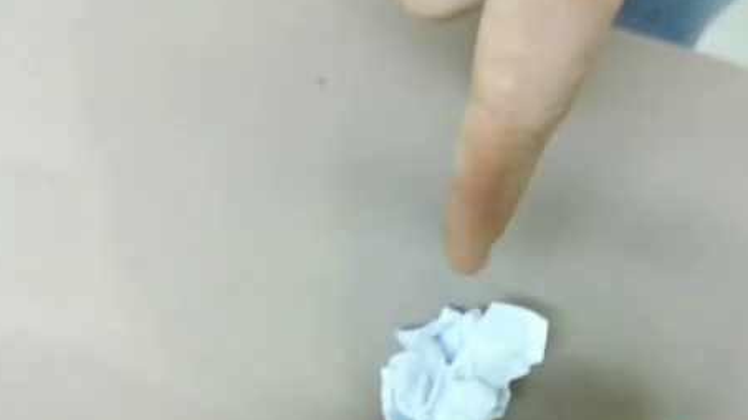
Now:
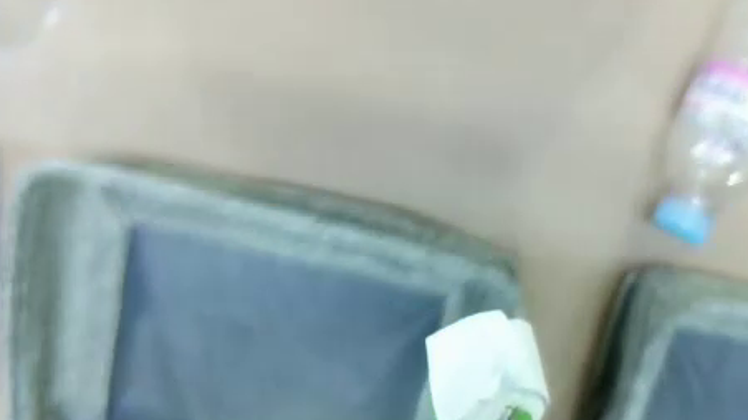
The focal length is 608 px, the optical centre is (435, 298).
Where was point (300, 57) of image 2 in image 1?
[234, 383]
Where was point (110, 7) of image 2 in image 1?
[9, 259]
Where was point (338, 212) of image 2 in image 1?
out of view
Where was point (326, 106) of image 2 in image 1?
out of view
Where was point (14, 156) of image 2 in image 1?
out of view
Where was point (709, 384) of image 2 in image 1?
out of view
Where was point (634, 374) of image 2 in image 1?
out of view
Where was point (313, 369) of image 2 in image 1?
out of view
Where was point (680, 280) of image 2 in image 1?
out of view
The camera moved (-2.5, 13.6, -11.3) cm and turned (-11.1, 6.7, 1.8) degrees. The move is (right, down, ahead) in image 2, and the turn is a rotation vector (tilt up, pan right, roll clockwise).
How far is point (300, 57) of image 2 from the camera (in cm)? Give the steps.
Match in image 1: (234, 383)
Lens distortion: too large to triangulate
Estimated depth ≈ 33.4 cm
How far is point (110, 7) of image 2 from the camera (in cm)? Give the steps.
Match in image 1: (9, 259)
Lens distortion: too large to triangulate
Estimated depth ≈ 33.0 cm
